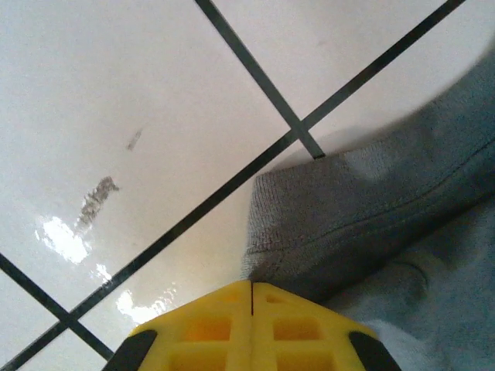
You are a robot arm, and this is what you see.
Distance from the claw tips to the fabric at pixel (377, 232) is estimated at 49 millimetres.
